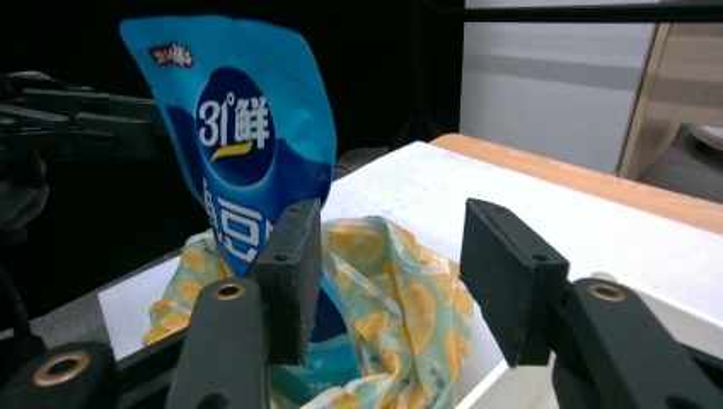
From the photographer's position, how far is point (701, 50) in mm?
1071

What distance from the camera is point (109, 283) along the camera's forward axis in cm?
126.9

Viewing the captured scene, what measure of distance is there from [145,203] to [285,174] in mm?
1284

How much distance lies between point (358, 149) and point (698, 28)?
3.745 feet

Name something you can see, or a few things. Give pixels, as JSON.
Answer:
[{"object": "pouch", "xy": [237, 128]}]

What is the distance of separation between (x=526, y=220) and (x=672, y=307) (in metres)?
0.209

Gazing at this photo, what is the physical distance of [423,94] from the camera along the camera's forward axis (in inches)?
60.54

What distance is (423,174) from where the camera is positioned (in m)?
0.533

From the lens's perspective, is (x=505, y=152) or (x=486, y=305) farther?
(x=505, y=152)

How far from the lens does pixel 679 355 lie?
5.1cm

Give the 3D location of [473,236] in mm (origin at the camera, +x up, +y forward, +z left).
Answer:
(-8, 95, -29)

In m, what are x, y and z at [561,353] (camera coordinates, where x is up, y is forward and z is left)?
(-0.027, 0.067, -0.037)

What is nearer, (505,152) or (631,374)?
(631,374)

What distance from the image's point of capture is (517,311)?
74 millimetres

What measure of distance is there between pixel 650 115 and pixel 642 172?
34.5 centimetres

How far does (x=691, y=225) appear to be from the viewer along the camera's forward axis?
0.394m

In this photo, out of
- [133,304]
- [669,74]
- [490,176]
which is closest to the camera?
[133,304]

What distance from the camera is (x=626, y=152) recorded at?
131.2 cm
